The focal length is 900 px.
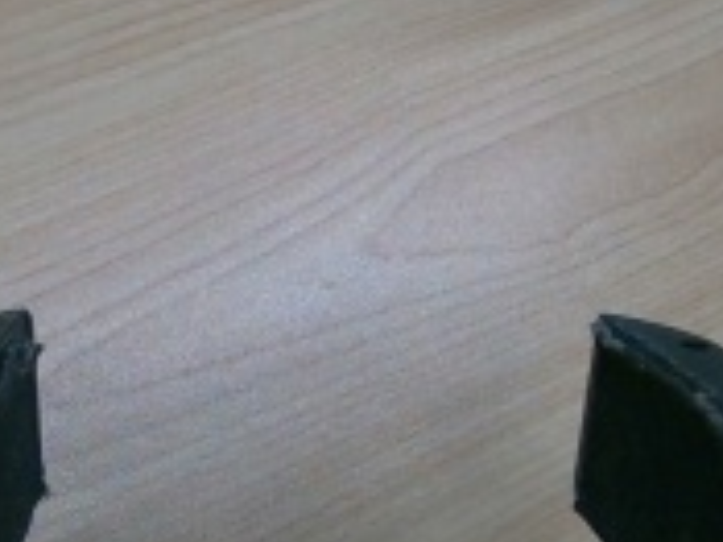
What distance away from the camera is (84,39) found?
160mm

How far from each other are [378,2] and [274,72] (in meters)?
0.030

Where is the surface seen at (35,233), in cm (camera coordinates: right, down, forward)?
(-5.1, -0.6, 13.6)

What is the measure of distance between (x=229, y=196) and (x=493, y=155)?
0.162 feet

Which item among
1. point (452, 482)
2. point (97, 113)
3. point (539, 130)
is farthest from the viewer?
point (539, 130)

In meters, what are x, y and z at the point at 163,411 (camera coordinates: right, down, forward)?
(-0.029, 0.020, 0.125)

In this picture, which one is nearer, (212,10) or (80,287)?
(80,287)

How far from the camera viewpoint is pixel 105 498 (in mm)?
116

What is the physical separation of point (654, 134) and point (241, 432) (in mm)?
101

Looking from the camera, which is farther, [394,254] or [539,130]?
[539,130]

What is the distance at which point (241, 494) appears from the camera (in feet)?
0.399

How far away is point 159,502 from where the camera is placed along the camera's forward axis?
0.118 m

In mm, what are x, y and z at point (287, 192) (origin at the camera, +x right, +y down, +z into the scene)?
(-13, -13, 152)

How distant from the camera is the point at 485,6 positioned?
189mm

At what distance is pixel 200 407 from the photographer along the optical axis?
0.127m

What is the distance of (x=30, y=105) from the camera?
149mm

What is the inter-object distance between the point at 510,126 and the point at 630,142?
2.3 centimetres

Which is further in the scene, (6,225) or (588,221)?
(588,221)

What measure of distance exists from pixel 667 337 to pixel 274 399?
0.185 ft

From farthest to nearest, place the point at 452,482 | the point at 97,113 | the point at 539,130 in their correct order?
the point at 539,130 → the point at 97,113 → the point at 452,482

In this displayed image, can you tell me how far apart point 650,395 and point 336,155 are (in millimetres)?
81

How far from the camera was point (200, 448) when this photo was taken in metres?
0.124

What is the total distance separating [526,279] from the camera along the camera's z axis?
15.4 centimetres
